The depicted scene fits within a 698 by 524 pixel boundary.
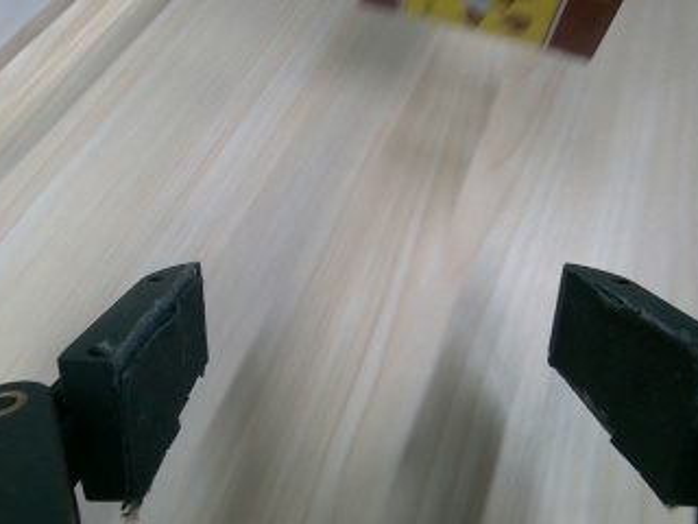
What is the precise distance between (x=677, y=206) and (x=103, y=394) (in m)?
0.168

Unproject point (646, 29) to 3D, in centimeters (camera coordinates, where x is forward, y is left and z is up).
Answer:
(18.8, -11.7, 9.2)

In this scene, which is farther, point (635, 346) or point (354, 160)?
point (354, 160)

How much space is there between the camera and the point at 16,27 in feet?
0.503

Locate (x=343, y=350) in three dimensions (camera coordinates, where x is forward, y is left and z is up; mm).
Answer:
(125, 1, -23)

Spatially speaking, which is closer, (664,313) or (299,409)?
(664,313)

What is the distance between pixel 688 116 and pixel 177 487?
200 millimetres

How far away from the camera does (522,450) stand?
0.385 ft

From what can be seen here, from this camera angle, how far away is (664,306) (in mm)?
77

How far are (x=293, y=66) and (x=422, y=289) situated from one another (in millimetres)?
92

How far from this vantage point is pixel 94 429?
63 millimetres

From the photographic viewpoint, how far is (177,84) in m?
0.158

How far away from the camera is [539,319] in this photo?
0.133 metres

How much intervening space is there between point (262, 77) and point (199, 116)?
2.7 cm

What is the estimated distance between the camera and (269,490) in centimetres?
10.9

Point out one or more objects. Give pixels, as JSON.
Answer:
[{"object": "box", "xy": [496, 18]}]

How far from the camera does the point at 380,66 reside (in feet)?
0.554

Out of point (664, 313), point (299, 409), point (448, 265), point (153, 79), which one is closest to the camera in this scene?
point (664, 313)
